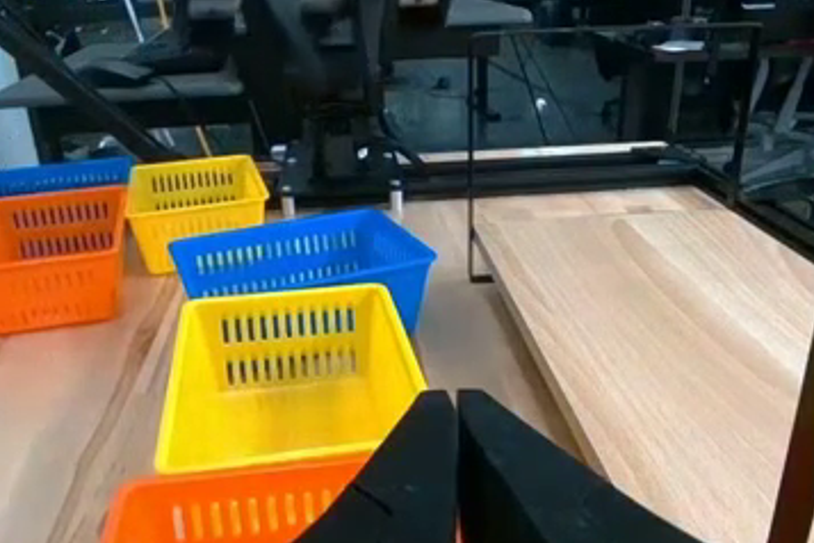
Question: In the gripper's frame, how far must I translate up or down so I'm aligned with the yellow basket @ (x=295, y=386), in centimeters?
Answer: Down: 14.5 centimeters.

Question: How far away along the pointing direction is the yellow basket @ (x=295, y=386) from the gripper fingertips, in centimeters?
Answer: 28.8 centimeters.

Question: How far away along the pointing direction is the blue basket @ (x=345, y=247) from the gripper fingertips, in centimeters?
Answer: 40.6 centimeters.

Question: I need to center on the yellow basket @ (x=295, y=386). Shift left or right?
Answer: Left.

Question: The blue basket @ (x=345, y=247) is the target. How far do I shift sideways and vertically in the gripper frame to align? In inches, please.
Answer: Left: 1.5 inches; down: 3.8 inches.

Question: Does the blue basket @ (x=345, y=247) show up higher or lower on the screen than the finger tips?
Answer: Higher.

